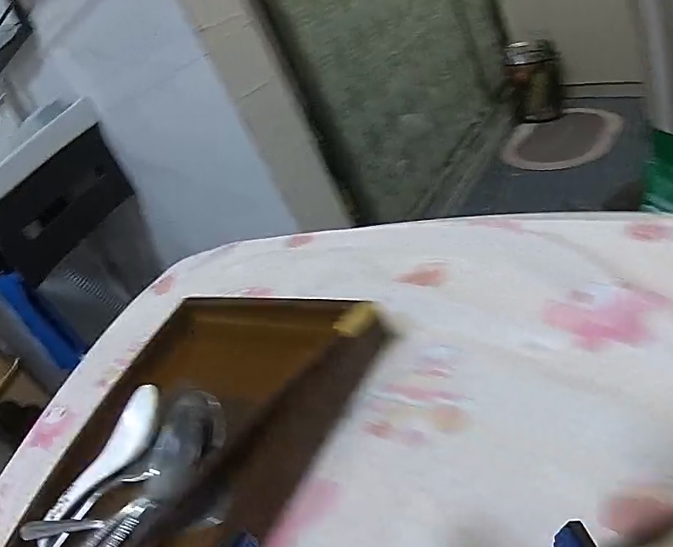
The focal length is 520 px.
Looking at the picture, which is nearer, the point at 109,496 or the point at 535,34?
the point at 109,496

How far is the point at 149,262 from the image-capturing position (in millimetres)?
1302

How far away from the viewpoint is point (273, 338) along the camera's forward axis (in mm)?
334

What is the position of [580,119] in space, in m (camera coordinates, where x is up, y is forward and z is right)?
(0.636, 1.793, 0.895)

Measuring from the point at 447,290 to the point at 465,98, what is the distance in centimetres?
152.1

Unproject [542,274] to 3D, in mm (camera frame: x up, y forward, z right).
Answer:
(2, 290, 120)

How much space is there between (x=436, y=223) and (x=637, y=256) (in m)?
0.154

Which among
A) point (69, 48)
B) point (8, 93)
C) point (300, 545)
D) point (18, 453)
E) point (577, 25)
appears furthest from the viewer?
point (577, 25)

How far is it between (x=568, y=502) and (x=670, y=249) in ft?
0.572

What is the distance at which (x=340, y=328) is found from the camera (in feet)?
0.899

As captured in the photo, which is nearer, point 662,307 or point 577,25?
point 662,307

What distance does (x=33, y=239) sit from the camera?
0.949 metres

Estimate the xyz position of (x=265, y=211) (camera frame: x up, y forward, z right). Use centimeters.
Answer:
(11.9, 97.8, -13.4)

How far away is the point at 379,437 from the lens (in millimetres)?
245

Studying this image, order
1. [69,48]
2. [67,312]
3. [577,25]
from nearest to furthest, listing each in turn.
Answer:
[69,48] → [67,312] → [577,25]

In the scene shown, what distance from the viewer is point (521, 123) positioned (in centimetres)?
193.0

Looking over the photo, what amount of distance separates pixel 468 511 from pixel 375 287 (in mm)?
182

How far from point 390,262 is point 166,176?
0.807 meters

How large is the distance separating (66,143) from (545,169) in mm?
1353

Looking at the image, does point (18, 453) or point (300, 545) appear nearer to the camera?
point (300, 545)

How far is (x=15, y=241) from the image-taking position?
3.011 ft

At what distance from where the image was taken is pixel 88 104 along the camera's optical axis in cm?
100.0

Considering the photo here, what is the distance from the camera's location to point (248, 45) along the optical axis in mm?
853
